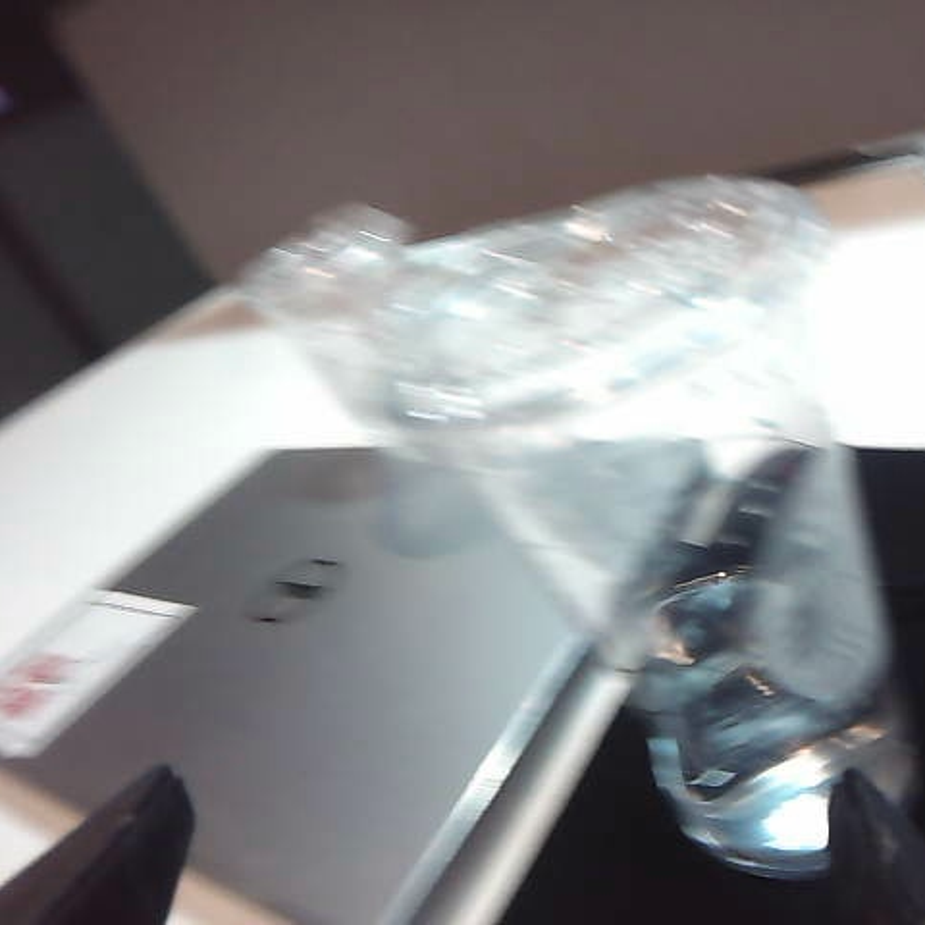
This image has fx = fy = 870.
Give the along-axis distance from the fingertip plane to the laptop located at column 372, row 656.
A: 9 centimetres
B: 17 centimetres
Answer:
B
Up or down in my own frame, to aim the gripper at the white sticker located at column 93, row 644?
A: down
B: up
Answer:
A
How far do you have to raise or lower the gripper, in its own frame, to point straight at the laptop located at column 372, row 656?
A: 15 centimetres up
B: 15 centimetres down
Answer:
B
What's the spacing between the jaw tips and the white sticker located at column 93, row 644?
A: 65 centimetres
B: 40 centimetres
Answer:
B
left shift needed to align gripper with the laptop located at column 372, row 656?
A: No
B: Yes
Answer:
B
